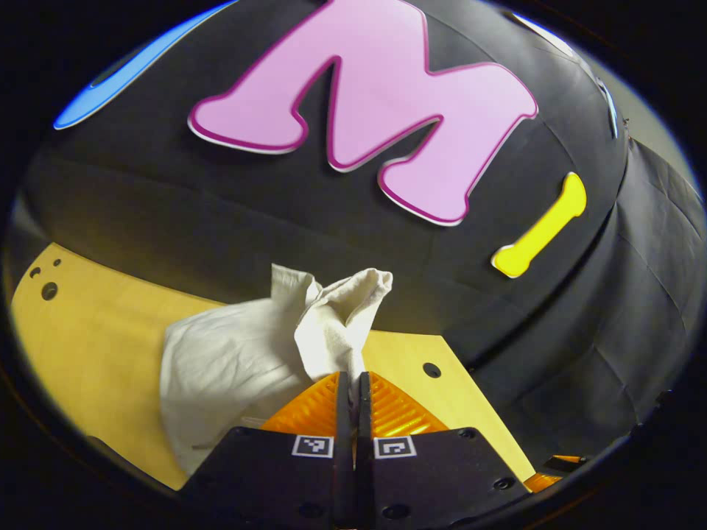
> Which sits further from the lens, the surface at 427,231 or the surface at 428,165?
surface at 427,231
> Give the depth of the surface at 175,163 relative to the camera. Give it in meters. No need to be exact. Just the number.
0.18
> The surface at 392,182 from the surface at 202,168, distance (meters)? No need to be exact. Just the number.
0.22
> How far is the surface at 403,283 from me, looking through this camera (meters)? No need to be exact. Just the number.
0.40
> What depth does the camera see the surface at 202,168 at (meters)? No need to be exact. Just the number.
0.20
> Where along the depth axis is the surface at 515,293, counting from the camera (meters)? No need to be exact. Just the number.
0.50
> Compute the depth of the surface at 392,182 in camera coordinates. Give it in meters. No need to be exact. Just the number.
0.25
